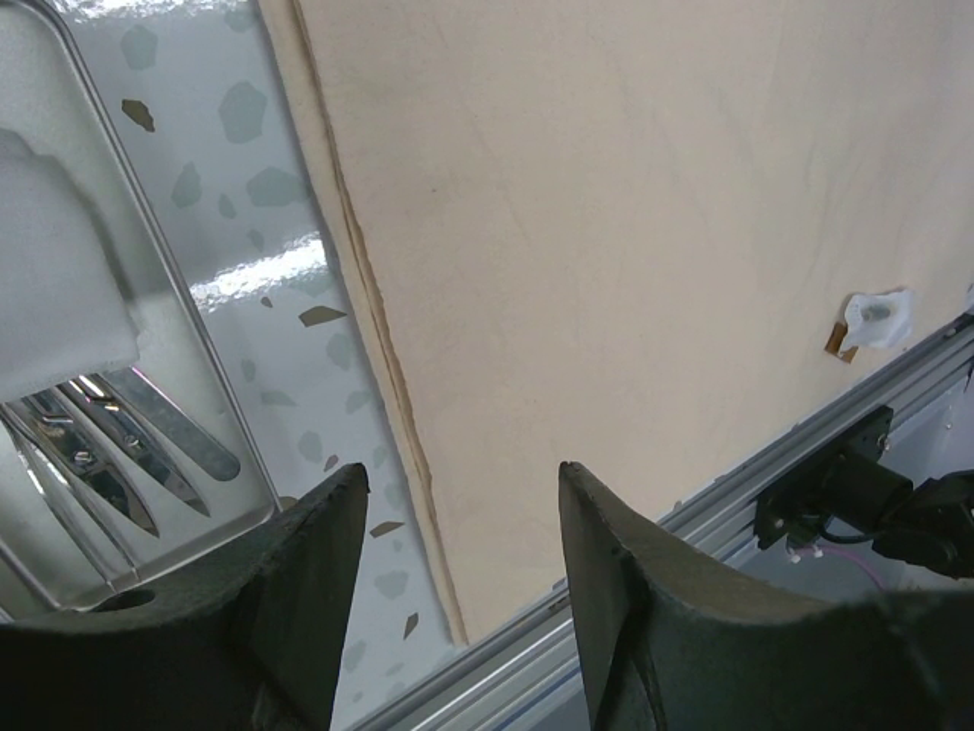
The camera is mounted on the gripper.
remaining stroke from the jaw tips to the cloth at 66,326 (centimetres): 4.7
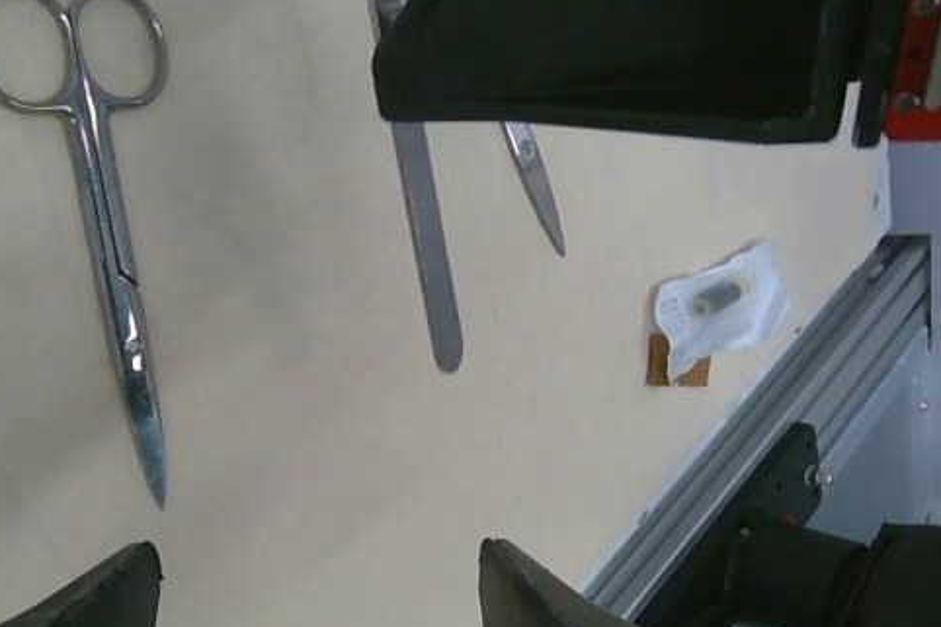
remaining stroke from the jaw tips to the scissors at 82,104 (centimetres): 10.5
